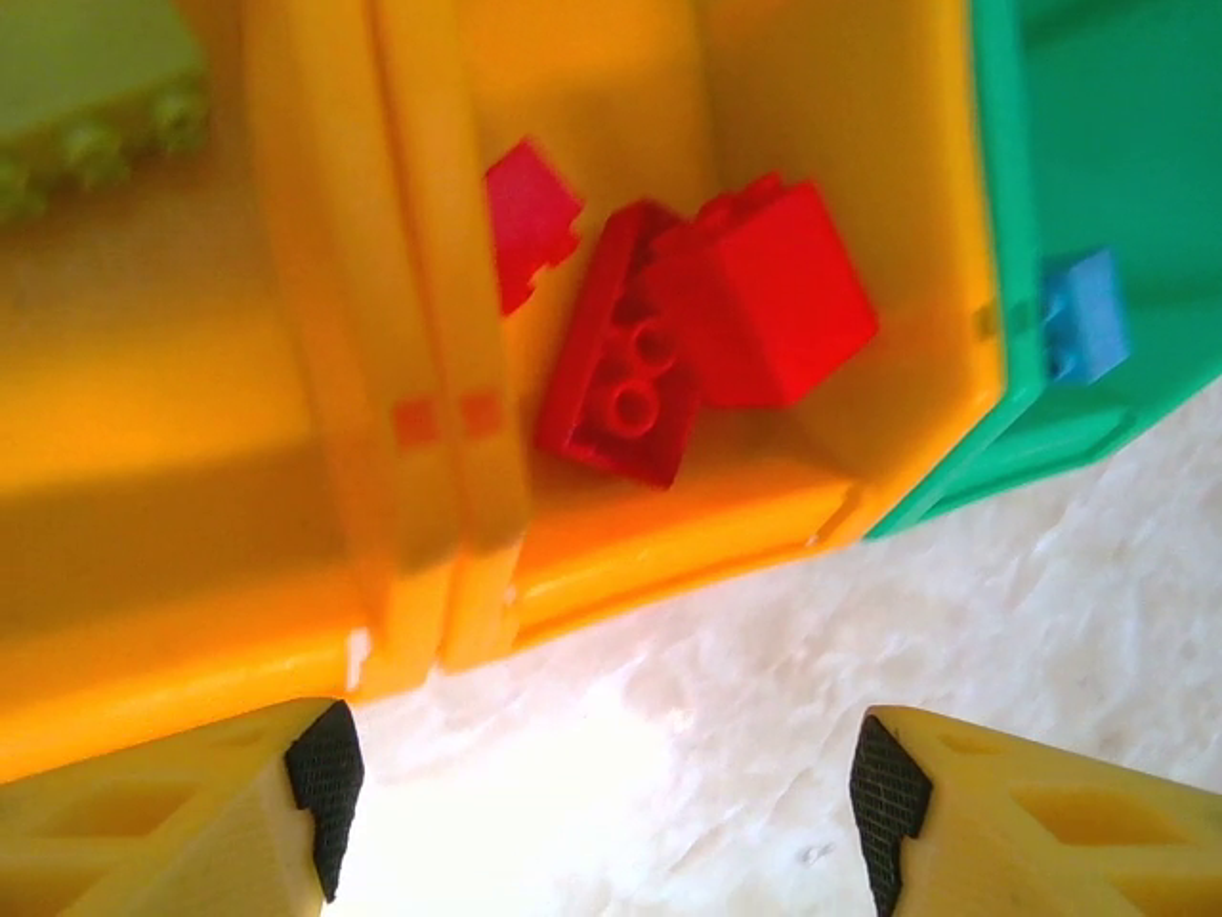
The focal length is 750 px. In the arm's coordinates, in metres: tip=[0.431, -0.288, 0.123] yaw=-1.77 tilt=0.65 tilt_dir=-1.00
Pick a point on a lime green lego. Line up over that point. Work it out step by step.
Lime green lego: pixel (104, 85)
Spot straight below the gripper: (466, 641)
Gap right in the picture ≈ -0.058 m
Gap up in the picture ≈ 0.096 m
Picture right, in the arm's axes = (cos(yaw), sin(yaw)) = (cos(-1.77), sin(-1.77)) = (-0.198, -0.980)
Picture up, in the arm's axes = (-sin(yaw), cos(yaw)) = (0.980, -0.198)
Move = gap right * picture right + gap up * picture up = -0.058 * (-0.198, -0.980) + 0.096 * (0.980, -0.198) = (0.106, 0.038) m
Goal = tip + move = (0.431, -0.288) + (0.106, 0.038) = (0.537, -0.250) m
Distance to move = sqrt(0.106^2 + 0.038^2) = 0.113 m
Lined up to begin with (within 0.02 m)? 0.113 >= 0.02, so no
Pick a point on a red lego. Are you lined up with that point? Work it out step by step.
Red lego: pixel (753, 281)
Spot straight below the gripper: (466, 641)
Gap right in the picture ≈ 0.057 m
Gap up in the picture ≈ 0.071 m
Picture right, in the arm's axes = (cos(yaw), sin(yaw)) = (cos(-1.77), sin(-1.77)) = (-0.198, -0.980)
Picture up, in the arm's axes = (-sin(yaw), cos(yaw)) = (0.980, -0.198)
Move = gap right * picture right + gap up * picture up = 0.057 * (-0.198, -0.980) + 0.071 * (0.980, -0.198) = (0.058, -0.070) m
Goal = tip + move = (0.431, -0.288) + (0.058, -0.070) = (0.489, -0.358) m
Distance to move = sqrt(0.058^2 + (-0.070)^2) = 0.091 m
Lined up (within 0.02 m)? 0.091 >= 0.02, so no
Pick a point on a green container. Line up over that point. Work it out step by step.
Green container: pixel (1100, 90)
Spot straight below the gripper: (466, 641)
Gap right in the picture ≈ 0.203 m
Gap up in the picture ≈ 0.149 m
Picture right, in the arm's axes = (cos(yaw), sin(yaw)) = (cos(-1.77), sin(-1.77)) = (-0.198, -0.980)
Picture up, in the arm's axes = (-sin(yaw), cos(yaw)) = (0.980, -0.198)
Move = gap right * picture right + gap up * picture up = 0.203 * (-0.198, -0.980) + 0.149 * (0.980, -0.198) = (0.106, -0.228) m
Goal = tip + move = (0.431, -0.288) + (0.106, -0.228) = (0.537, -0.516) m
Distance to move = sqrt(0.106^2 + (-0.228)^2) = 0.251 m
Lined up to begin with (within 0.02 m)? 0.251 >= 0.02, so no
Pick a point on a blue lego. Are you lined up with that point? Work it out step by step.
Blue lego: pixel (1083, 304)
Spot straight below the gripper: (466, 641)
Gap right in the picture ≈ 0.156 m
Gap up in the picture ≈ 0.074 m
Picture right, in the arm's axes = (cos(yaw), sin(yaw)) = (cos(-1.77), sin(-1.77)) = (-0.198, -0.980)
Picture up, in the arm's axes = (-sin(yaw), cos(yaw)) = (0.980, -0.198)
Move = gap right * picture right + gap up * picture up = 0.156 * (-0.198, -0.980) + 0.074 * (0.980, -0.198) = (0.042, -0.168) m
Goal = tip + move = (0.431, -0.288) + (0.042, -0.168) = (0.473, -0.456) m
Distance to move = sqrt(0.042^2 + (-0.168)^2) = 0.173 m
Lined up (within 0.02 m)? 0.173 >= 0.02, so no
